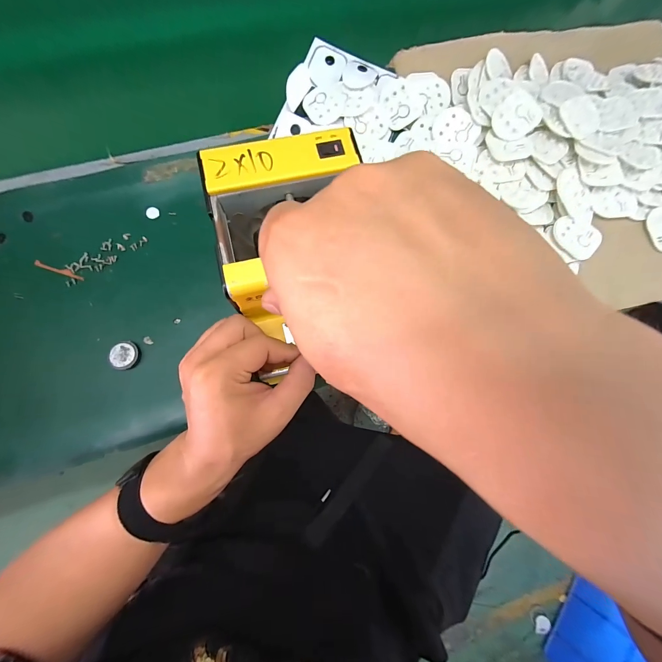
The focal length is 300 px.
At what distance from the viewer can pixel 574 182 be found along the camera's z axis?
377 mm

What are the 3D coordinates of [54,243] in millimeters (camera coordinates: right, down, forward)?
(-330, -105, 361)

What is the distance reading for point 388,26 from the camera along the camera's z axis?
2.394 feet

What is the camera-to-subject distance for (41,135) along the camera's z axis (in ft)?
1.813

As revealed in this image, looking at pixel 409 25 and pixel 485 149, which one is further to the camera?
pixel 409 25

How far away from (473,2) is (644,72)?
0.583 meters

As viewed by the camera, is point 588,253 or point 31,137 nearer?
point 588,253

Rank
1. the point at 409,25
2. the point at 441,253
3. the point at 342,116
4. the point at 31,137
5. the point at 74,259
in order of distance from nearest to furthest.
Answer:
1. the point at 441,253
2. the point at 74,259
3. the point at 342,116
4. the point at 31,137
5. the point at 409,25

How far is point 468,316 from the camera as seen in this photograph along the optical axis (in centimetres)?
7.5

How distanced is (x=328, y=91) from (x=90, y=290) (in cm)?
39.1

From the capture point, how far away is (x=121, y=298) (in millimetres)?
360

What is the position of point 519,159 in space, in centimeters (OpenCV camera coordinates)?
(23.4, -21.4, 37.7)

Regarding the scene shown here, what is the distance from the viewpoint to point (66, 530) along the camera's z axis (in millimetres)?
239

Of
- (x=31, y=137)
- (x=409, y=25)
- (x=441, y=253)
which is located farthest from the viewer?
(x=409, y=25)

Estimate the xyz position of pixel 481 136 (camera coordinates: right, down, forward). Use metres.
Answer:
(0.195, -0.251, 0.391)

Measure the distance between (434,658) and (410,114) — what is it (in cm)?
71.1

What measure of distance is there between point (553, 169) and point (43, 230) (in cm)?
62.5

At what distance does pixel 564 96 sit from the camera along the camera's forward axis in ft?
1.251

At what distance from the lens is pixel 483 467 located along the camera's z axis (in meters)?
0.081

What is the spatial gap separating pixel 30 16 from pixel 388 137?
0.581 m

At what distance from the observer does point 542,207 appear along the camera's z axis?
1.259 ft

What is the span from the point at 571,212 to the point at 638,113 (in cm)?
15.8

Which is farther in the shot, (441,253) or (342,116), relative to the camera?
(342,116)
